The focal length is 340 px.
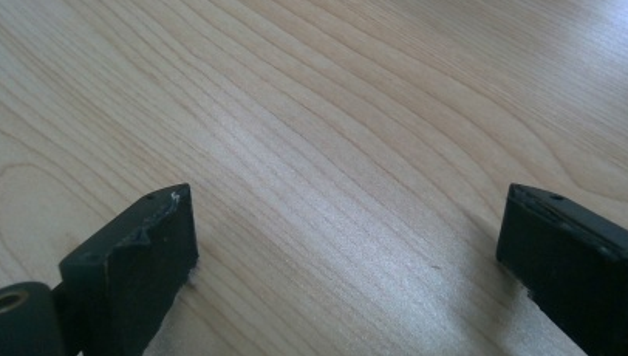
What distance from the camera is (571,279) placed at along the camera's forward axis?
0.066 metres

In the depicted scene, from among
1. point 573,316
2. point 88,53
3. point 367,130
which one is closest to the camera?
point 573,316

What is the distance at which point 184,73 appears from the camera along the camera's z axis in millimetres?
136

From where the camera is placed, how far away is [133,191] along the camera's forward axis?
0.114 metres

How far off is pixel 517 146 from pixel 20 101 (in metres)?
0.189

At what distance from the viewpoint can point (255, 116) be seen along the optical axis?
0.126 meters

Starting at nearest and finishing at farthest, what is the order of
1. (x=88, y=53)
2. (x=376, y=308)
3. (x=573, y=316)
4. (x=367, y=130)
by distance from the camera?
(x=573, y=316) < (x=376, y=308) < (x=367, y=130) < (x=88, y=53)

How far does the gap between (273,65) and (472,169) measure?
8.6 centimetres

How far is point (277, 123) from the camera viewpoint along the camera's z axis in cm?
12.5

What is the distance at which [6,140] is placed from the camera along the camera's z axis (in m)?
0.124

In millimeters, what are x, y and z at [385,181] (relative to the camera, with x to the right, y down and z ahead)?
(24, 1, 113)

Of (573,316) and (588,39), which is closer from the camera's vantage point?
(573,316)

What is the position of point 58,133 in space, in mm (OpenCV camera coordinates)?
(-95, -16, 125)

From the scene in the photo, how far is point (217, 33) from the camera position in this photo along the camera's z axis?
5.75 inches

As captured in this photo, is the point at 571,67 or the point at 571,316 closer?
the point at 571,316

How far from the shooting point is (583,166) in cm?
11.4

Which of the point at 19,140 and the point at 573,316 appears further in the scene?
the point at 19,140

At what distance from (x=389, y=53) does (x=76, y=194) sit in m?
0.128

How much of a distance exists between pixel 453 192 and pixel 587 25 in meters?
0.106

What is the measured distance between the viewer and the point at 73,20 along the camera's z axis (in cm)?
15.2

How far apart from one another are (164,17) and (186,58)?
0.094ft

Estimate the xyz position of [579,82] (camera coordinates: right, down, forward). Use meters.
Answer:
(0.104, -0.037, 0.130)
